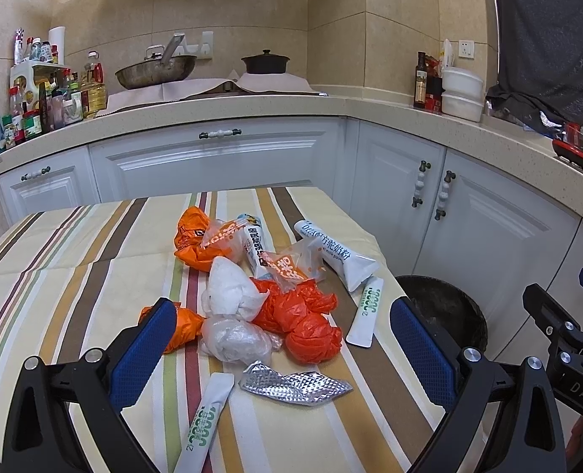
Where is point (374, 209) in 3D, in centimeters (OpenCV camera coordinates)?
(25.7, -8.3, 77.4)

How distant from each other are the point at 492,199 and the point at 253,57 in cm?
90.7

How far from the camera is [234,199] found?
0.47 meters

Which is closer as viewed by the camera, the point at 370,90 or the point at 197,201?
the point at 197,201

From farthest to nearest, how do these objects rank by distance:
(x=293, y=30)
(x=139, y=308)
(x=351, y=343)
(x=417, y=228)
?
(x=293, y=30)
(x=417, y=228)
(x=139, y=308)
(x=351, y=343)

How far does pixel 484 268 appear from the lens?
1.442 feet

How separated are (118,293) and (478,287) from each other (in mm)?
648

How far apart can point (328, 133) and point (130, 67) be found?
0.71 m

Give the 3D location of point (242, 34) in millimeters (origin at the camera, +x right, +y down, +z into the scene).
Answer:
(-227, -962, 948)

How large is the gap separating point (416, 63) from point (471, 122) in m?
0.36

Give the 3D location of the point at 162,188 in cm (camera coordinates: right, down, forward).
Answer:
(-37.1, -13.8, 67.6)

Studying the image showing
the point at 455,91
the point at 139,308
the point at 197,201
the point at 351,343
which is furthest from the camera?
the point at 455,91

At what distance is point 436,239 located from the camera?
562 millimetres

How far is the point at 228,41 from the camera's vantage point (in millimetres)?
944

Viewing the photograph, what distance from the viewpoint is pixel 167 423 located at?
0.14m

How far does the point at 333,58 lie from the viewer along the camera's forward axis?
3.040ft

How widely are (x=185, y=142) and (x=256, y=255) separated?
1.716ft

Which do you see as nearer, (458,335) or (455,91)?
(458,335)

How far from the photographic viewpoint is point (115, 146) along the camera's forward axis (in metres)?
0.56

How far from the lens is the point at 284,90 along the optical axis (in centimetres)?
74.1

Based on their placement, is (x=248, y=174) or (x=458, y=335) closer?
(x=458, y=335)

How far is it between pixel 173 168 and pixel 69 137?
33.5 centimetres

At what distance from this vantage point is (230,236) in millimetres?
267
